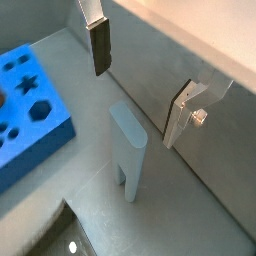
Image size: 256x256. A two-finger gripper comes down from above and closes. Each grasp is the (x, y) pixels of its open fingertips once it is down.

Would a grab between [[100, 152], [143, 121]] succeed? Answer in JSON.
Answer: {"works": true}

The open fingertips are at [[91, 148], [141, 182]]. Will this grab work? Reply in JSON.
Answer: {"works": false, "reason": "slips"}

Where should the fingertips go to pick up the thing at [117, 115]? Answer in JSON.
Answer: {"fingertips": [[104, 127], [151, 159]]}

